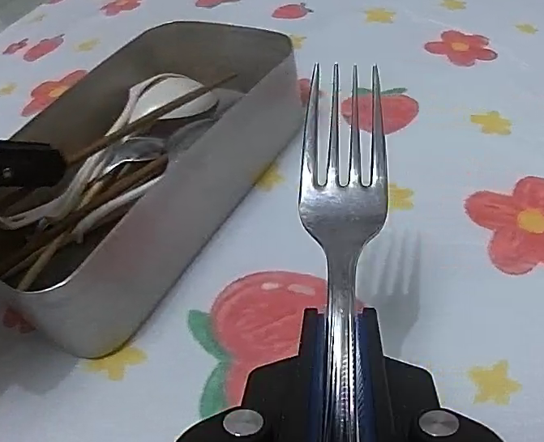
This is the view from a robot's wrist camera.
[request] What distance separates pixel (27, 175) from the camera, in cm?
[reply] 21.3 cm
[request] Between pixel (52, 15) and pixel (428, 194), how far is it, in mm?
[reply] 540 mm
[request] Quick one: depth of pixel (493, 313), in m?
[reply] 0.201 m
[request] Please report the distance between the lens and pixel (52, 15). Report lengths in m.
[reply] 0.560 m
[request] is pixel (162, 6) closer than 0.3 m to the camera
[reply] no
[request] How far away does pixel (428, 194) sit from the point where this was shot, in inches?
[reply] 10.0 in
